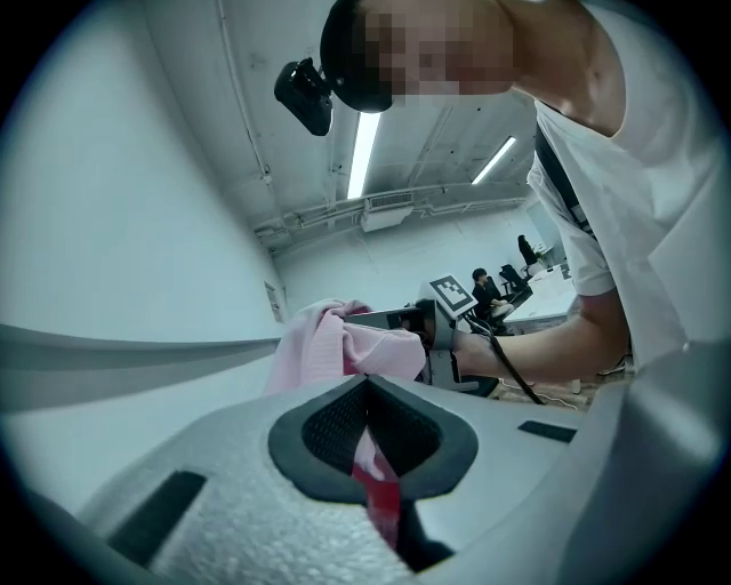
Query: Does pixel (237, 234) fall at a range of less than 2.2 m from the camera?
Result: yes
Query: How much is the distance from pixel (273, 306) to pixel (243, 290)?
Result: roughly 0.73 m
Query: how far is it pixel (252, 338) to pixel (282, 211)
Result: roughly 1.93 m
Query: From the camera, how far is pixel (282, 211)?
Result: roughly 2.28 m
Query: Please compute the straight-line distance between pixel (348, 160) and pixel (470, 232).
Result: roughly 3.32 m
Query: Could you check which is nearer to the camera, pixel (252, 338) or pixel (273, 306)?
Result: pixel (252, 338)
